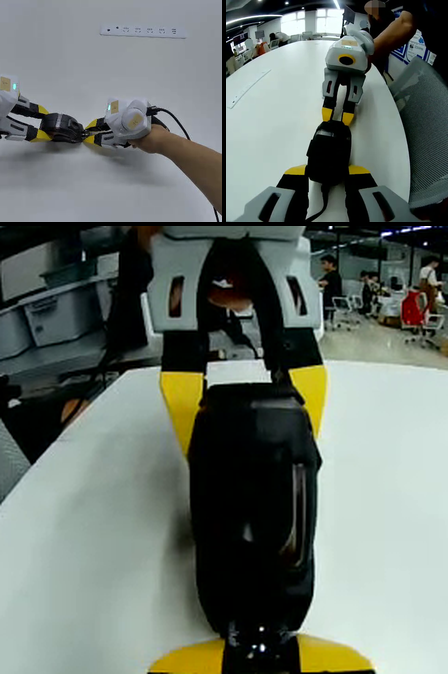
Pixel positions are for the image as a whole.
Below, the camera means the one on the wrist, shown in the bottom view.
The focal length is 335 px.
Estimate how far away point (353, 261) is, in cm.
486.8
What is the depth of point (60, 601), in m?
0.139
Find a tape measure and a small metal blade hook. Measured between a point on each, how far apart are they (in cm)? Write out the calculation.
Tape measure: at (254, 502), depth ≈ 10.7 cm
Small metal blade hook: at (254, 644), depth ≈ 10.9 cm
Gap across the image ≈ 5.1 cm
Depth gap = 10.9 − 10.7 = 0.2 cm
Total distance = √(gap across the image² + depth gap²) = √(5.1² + 0.2²) = 5.1 cm
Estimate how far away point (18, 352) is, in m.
1.127
